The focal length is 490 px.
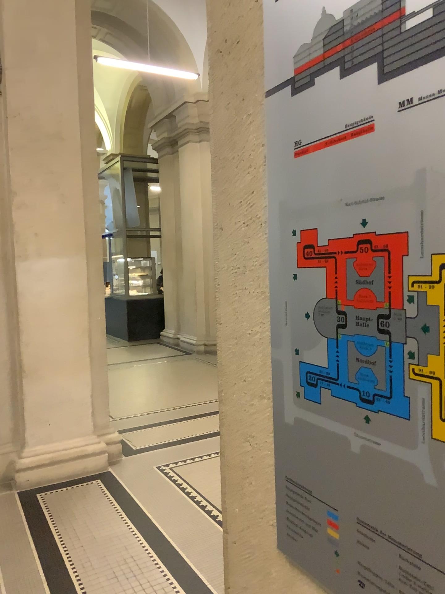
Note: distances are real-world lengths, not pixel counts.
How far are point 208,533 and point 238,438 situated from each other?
7.97ft

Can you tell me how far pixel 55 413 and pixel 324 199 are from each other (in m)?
3.74

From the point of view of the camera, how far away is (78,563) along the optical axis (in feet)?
9.01

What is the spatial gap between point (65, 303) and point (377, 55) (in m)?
3.71

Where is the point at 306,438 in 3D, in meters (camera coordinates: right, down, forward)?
(0.12, 0.22, 0.73)

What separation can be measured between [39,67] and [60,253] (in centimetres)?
142

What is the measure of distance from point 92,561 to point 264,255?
263cm

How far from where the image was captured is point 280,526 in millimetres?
812

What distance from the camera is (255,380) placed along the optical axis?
86cm

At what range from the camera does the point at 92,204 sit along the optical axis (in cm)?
419

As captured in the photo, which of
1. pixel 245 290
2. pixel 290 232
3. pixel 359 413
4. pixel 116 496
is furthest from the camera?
pixel 116 496

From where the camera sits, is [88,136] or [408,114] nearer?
[408,114]

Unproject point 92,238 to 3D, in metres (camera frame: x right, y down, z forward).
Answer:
(-1.10, -0.44, 4.22)

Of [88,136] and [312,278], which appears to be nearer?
[312,278]

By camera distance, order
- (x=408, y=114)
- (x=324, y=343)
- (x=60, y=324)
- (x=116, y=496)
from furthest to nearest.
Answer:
(x=60, y=324) > (x=116, y=496) > (x=324, y=343) > (x=408, y=114)

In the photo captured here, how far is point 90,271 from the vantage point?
13.7 feet

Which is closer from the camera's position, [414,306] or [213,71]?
[414,306]

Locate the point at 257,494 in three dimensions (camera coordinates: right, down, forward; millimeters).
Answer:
(63, 359, 872)

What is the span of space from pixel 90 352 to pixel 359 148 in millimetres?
3859

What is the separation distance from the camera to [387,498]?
593mm

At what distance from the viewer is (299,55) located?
691 mm

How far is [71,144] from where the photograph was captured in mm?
3918

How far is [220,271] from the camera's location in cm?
93
